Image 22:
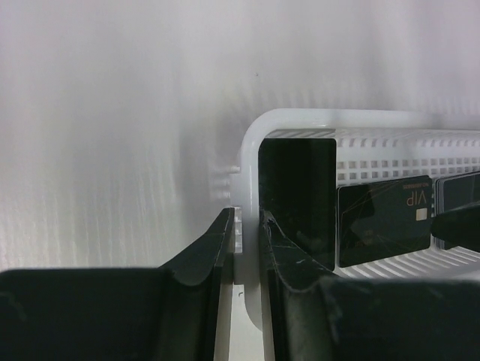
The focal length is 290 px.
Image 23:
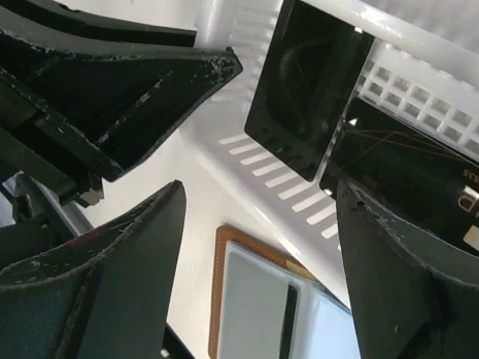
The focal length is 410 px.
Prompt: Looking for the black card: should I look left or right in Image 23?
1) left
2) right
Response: 2

